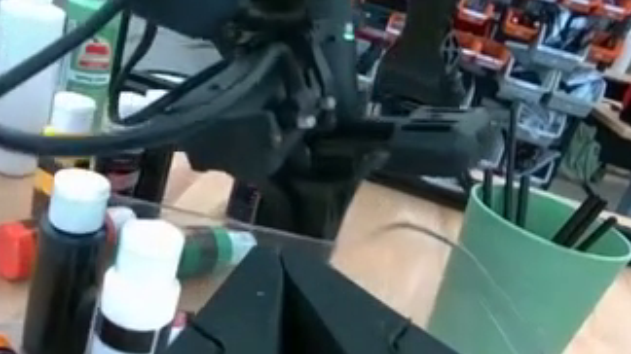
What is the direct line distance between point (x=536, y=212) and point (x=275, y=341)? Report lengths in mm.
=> 362
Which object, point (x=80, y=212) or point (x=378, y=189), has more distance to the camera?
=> point (x=378, y=189)
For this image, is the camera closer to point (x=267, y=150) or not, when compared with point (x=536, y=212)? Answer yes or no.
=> Yes
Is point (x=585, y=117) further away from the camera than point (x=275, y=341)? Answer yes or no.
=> Yes
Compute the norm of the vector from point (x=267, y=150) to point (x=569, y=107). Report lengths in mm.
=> 2007
